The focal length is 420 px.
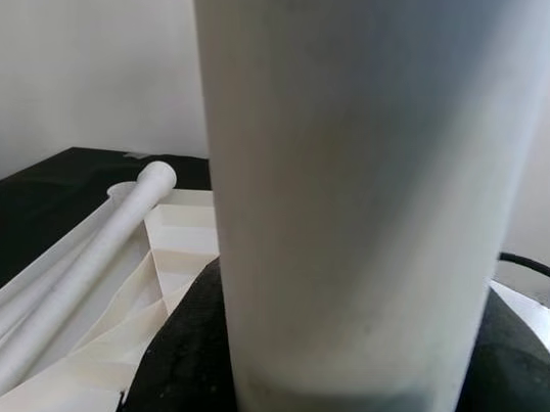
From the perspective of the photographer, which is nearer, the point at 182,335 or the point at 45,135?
the point at 182,335

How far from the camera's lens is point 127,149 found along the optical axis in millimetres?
827

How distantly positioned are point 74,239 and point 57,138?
0.477 metres

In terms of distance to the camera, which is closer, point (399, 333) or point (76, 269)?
point (399, 333)

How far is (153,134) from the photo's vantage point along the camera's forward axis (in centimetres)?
80.4

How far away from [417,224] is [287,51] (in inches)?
1.04

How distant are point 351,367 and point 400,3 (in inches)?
1.92

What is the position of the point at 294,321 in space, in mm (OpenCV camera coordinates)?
(3, 17, 60)

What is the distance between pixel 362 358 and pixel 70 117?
88.5cm

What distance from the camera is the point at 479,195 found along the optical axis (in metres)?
0.053

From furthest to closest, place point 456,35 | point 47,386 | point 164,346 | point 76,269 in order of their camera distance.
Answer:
1. point 76,269
2. point 47,386
3. point 164,346
4. point 456,35

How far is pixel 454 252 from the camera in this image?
0.182ft

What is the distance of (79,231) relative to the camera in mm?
461

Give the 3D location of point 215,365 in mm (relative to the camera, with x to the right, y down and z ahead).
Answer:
(-9, 24, 62)

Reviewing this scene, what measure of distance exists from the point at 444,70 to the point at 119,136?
0.848m

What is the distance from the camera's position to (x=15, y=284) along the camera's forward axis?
41.0 centimetres

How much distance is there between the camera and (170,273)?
0.434 m

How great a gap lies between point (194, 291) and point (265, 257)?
25 millimetres

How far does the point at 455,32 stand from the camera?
0.043 m

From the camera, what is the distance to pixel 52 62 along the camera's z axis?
78.1 centimetres

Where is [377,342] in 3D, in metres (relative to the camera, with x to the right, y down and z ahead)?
(0.015, 0.020, 0.059)

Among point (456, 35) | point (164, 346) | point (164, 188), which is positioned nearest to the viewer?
point (456, 35)

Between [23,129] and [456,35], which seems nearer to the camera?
[456,35]
